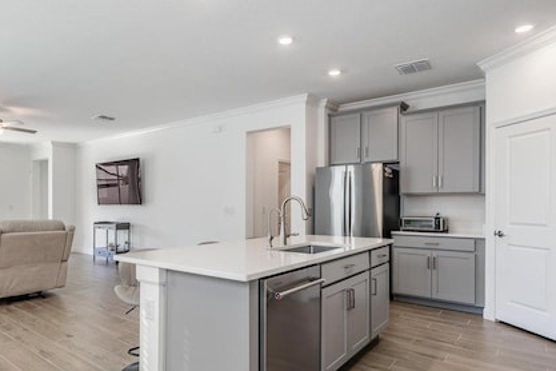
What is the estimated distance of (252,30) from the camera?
130 inches

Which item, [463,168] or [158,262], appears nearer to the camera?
[158,262]

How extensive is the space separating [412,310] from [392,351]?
1.47m

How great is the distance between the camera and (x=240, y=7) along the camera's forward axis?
2.91m

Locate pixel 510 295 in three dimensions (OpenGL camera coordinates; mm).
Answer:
(2237, -1098, -3980)

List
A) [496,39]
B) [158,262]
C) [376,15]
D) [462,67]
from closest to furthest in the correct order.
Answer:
[158,262], [376,15], [496,39], [462,67]

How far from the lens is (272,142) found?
6709 mm

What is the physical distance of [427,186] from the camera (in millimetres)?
4959

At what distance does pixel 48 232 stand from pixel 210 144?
295 centimetres

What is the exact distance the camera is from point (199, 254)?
2.29 meters

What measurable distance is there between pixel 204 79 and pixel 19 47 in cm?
195

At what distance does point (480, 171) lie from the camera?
4.69 m

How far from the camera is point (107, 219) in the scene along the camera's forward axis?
8130mm

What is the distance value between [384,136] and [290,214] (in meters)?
1.82

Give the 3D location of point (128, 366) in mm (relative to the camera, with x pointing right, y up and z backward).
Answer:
(-1093, -1319, -2532)

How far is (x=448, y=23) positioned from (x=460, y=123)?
5.56 ft

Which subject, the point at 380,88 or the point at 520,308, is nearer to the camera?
the point at 520,308

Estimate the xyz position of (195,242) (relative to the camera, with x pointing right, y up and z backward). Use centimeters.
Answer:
(-152, -103, -656)

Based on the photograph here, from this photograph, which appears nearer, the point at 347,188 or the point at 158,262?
the point at 158,262

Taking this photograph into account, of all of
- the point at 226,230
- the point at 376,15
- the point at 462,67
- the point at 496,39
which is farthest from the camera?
the point at 226,230

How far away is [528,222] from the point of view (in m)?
3.85

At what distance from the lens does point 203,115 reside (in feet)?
20.8

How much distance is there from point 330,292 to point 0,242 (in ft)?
12.3
